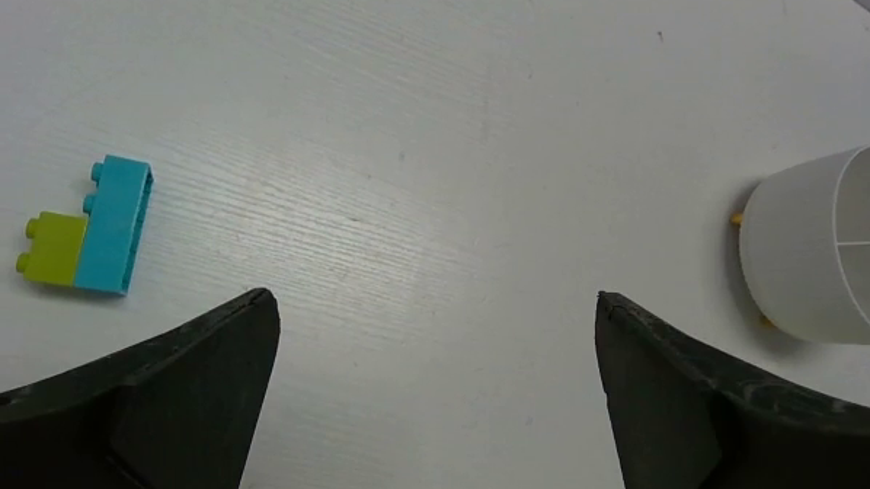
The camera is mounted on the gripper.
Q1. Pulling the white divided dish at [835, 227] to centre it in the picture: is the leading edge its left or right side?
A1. left

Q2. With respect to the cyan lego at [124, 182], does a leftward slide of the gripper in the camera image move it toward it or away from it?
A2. toward it

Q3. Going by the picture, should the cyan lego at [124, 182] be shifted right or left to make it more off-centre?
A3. left

